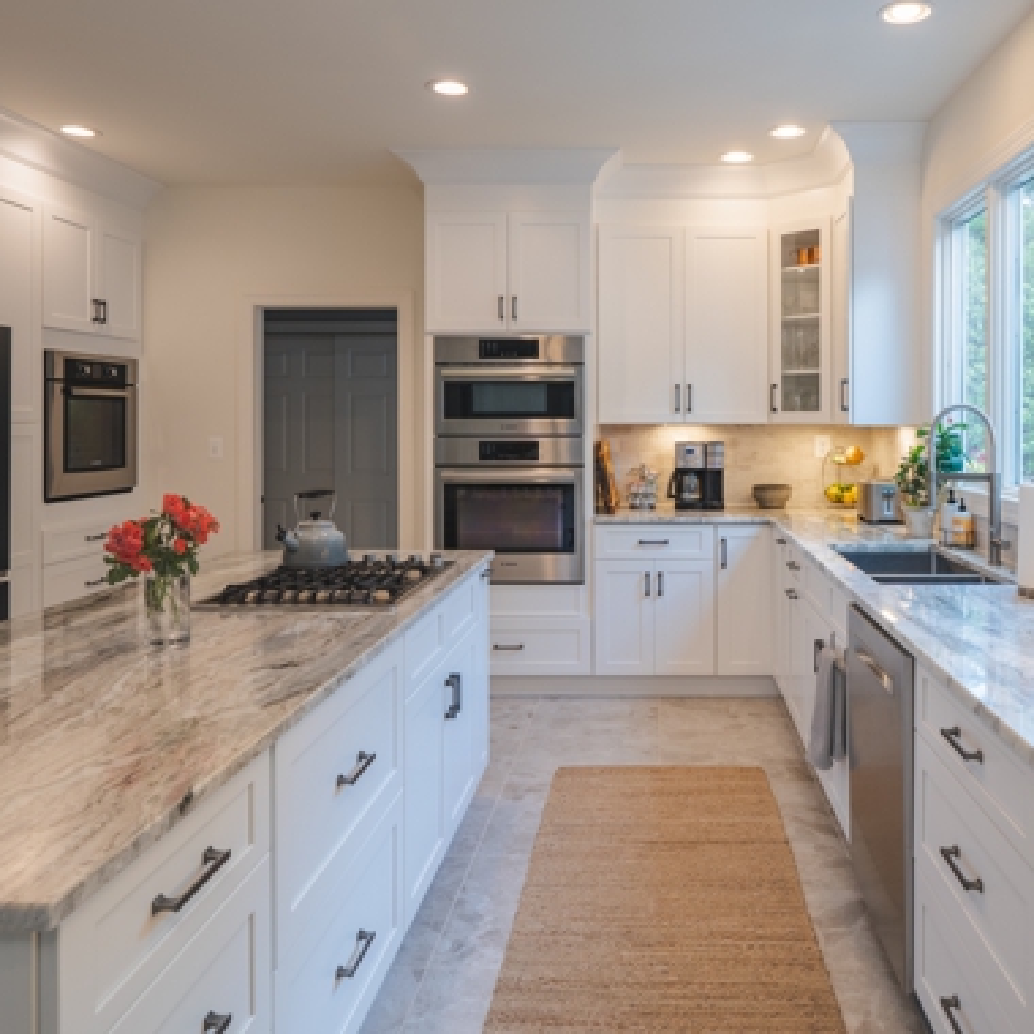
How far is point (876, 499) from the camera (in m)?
4.035
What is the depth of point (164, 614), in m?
1.818
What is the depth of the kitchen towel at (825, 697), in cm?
268.8
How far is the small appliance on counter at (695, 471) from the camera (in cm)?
468.0
